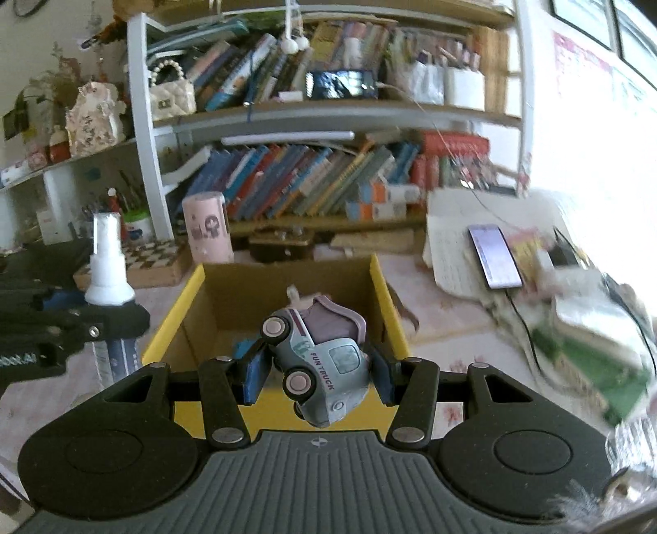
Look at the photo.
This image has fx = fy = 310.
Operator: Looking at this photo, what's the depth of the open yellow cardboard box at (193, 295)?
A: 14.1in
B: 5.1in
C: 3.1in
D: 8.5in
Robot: A
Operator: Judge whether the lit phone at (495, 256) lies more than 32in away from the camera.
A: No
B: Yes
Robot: A
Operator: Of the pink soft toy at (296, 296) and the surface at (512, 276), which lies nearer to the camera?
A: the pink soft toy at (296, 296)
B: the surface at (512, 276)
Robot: A
